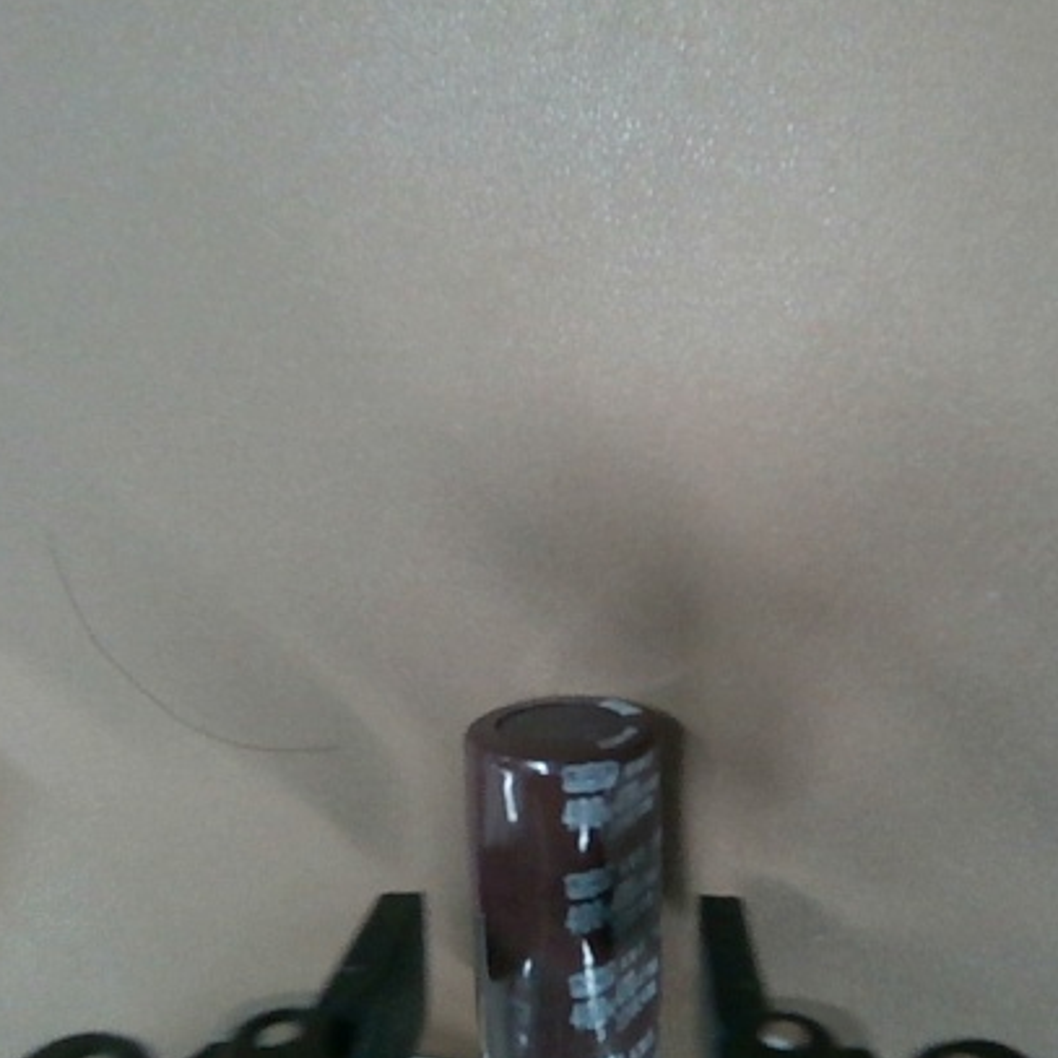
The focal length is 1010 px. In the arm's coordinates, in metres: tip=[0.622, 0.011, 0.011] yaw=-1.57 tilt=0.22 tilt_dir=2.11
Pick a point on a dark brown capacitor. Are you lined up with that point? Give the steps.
Dark brown capacitor: at (575, 879)
Spot straight below the gripper: (555, 984)
Offset right in the image: about 0.007 m
Offset up in the image: about 0.026 m
Image right, in the arm's axes = (cos(yaw), sin(yaw)) = (cos(-1.57), sin(-1.57)) = (0.001, -1.000)
Image up, in the arm's axes = (-sin(yaw), cos(yaw)) = (1.000, 0.001)
Move = offset right * image right + offset up * image up = 0.007 * (0.001, -1.000) + 0.026 * (1.000, 0.001) = (0.026, -0.007) m
Target = tip + move = (0.622, 0.011) + (0.026, -0.007) = (0.648, 0.004) m
Length of the move = sqrt(0.026^2 + (-0.007)^2) = 0.027 m
Lined up (within 0.02 m)? 0.027 >= 0.02, so no
